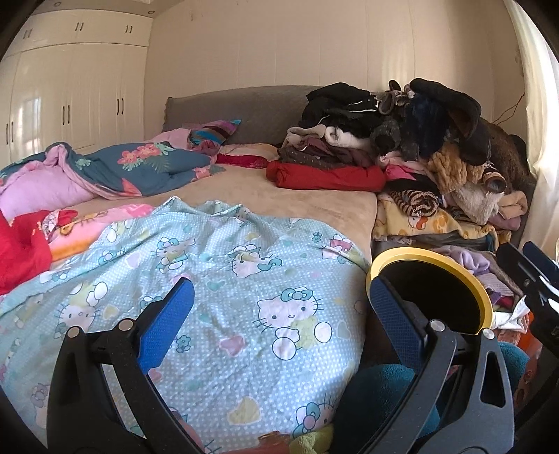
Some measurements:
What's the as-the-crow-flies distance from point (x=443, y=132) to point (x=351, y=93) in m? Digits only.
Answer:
0.593
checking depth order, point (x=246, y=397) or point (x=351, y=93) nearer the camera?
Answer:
point (x=246, y=397)
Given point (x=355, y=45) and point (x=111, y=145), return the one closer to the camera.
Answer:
point (x=355, y=45)
